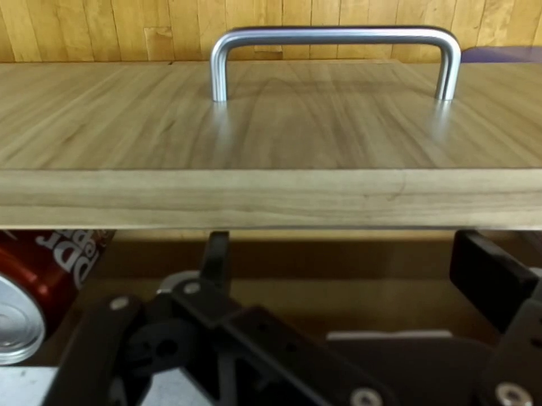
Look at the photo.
| the spot at pixel <22, 259> depth from viewpoint | 0.154 m. |
| distance from the spot at pixel <70, 22> to the spot at pixel <22, 259> | 0.856 m. |
| additional distance the spot at pixel <141, 26> beyond the spot at pixel <32, 241> | 0.686 m. |
| the spot at pixel <192, 330>-the spot at pixel <89, 259> closer to camera | The spot at pixel <192, 330>. |
